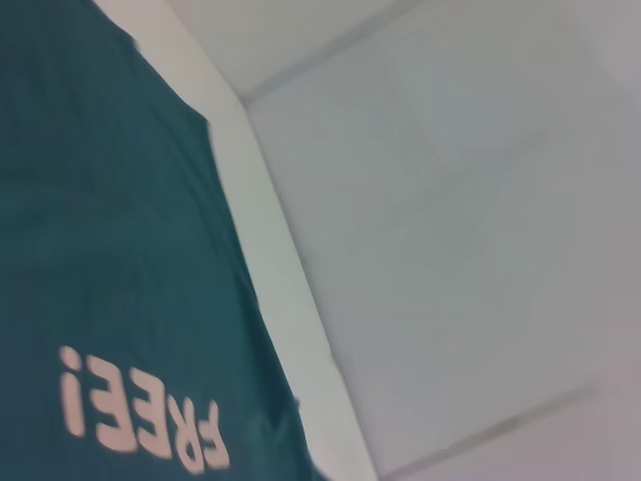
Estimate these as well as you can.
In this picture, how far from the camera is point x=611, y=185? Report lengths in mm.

952 mm

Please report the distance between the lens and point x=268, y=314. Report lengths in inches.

29.2 in

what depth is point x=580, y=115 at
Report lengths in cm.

101.2 cm

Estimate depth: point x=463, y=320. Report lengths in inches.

37.6 in

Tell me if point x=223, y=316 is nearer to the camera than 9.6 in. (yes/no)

no

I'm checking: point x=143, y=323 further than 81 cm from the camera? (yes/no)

no

